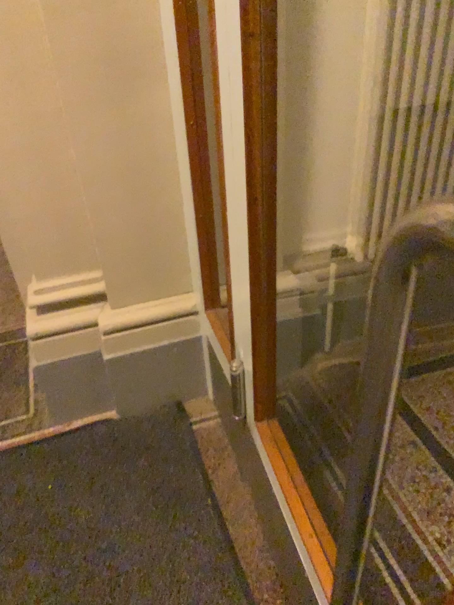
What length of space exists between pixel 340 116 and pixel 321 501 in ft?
3.94

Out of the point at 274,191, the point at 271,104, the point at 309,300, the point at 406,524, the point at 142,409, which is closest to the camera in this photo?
the point at 271,104

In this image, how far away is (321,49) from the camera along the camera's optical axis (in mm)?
1480

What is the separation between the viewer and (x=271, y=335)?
1075 millimetres

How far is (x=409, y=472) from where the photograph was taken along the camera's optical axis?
1568 mm

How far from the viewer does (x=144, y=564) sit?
1357 mm

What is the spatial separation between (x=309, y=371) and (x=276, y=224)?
0.64 meters

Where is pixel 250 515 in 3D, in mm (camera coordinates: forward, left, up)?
(1456, -71, -629)

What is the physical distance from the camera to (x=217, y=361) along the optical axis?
142cm

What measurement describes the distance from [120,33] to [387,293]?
89cm

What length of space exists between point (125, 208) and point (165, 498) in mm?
864

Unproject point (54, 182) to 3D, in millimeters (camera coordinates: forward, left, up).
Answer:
(1403, 474, 315)

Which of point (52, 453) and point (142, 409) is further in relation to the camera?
point (142, 409)

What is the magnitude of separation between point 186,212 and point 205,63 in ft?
1.48

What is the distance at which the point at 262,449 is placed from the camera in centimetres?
117

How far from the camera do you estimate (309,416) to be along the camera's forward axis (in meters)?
1.78

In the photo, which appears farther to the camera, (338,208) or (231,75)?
(338,208)

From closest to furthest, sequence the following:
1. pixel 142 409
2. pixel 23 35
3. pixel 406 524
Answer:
1. pixel 23 35
2. pixel 406 524
3. pixel 142 409

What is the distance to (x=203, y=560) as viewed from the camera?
53.6 inches

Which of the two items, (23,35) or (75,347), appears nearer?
(23,35)

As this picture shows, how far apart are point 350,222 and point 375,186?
0.17 metres

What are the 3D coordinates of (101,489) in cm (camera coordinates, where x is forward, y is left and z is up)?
(155, 38, -59)

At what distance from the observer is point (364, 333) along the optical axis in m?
1.61
